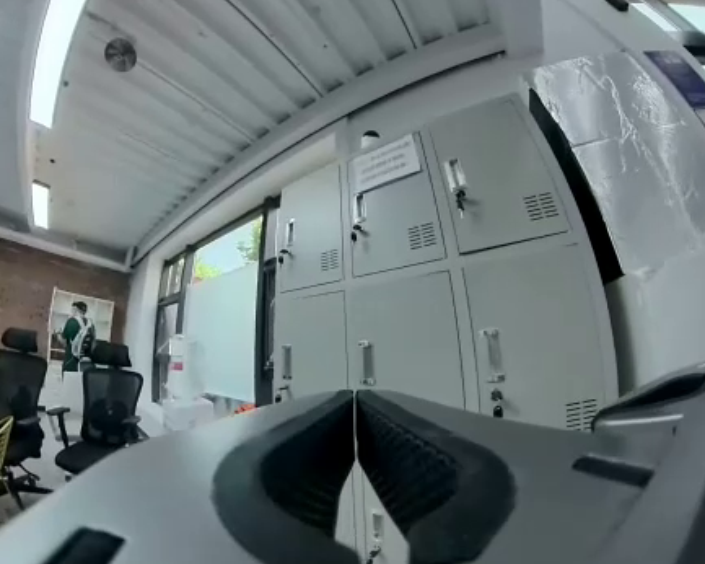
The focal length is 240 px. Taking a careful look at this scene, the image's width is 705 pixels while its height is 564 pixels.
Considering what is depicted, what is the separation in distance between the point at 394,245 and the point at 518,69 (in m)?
1.378

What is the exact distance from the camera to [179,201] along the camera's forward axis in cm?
249.9

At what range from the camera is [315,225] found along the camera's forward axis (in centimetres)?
80.4

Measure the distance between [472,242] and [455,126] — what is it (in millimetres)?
364

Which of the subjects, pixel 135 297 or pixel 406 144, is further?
pixel 135 297

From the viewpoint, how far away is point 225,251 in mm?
2595

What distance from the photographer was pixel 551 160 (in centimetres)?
45.6

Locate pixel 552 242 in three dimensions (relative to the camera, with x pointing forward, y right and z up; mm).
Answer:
(437, 429, 82)

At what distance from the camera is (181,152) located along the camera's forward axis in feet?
5.957

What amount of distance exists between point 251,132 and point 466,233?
2.003 meters

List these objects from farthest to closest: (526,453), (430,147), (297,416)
(430,147) > (297,416) > (526,453)

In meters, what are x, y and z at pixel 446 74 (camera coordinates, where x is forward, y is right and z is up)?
(1.172, 0.581, 1.271)

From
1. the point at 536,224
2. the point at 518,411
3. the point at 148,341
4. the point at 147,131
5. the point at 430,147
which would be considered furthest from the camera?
the point at 148,341

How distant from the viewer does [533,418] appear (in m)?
0.389

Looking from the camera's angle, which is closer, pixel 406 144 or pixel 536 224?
pixel 536 224

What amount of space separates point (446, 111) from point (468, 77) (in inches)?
12.11

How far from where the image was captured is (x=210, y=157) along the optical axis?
1.950 meters

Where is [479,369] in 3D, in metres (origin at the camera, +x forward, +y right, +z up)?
(0.469, 0.265, -0.184)

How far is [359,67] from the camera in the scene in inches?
51.57

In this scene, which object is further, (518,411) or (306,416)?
(518,411)

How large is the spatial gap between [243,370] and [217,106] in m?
2.181

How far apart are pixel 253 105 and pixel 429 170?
1640 millimetres

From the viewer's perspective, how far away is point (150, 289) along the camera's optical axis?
310.5cm
